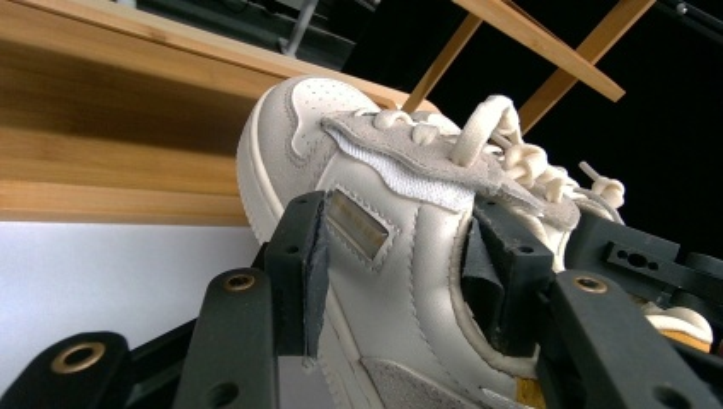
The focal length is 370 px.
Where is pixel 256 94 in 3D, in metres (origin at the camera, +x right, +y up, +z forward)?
(-0.102, 0.109, 0.366)

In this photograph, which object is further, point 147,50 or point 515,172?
point 147,50

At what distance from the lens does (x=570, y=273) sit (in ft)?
0.234

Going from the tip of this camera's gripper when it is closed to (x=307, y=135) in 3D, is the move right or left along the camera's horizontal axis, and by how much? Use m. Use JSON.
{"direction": "left", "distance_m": 0.029}

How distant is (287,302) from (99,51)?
322 mm

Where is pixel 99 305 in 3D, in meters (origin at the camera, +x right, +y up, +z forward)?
(-0.127, -0.050, 0.179)

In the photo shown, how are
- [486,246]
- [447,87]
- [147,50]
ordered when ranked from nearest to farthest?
[486,246], [147,50], [447,87]

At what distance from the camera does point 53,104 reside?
23.6 cm

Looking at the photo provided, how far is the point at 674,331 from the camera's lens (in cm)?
11.2

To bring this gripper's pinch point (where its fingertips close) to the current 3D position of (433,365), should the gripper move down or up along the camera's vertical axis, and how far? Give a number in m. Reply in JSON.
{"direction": "down", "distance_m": 0.029}

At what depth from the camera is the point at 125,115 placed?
10.29 inches

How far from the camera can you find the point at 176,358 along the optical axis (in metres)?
0.067

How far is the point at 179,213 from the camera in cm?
22.7

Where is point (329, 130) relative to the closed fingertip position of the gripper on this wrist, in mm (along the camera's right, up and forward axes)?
(-20, 31, 8)

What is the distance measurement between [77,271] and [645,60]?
1.248 meters

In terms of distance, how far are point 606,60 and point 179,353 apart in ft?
4.179

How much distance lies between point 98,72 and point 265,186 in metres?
0.242

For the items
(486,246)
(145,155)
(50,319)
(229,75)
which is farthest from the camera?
(229,75)

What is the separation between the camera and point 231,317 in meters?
0.060

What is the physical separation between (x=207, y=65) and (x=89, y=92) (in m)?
0.119

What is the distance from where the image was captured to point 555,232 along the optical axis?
4.84 inches

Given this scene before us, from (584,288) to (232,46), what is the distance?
0.432 m

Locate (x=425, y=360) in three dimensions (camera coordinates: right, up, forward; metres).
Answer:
(0.015, -0.035, 0.083)

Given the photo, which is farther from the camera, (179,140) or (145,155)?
(179,140)

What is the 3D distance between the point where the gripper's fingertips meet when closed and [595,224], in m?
0.072

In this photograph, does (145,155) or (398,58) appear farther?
(398,58)

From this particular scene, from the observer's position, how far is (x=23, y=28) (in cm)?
26.7
